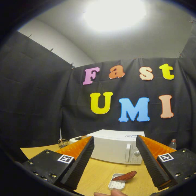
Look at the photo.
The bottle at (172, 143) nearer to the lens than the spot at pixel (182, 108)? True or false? True
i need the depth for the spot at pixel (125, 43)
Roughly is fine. Approx. 1.97 m
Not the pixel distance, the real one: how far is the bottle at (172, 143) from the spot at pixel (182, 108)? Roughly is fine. Approx. 0.61 m
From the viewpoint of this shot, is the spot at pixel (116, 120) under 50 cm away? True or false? False
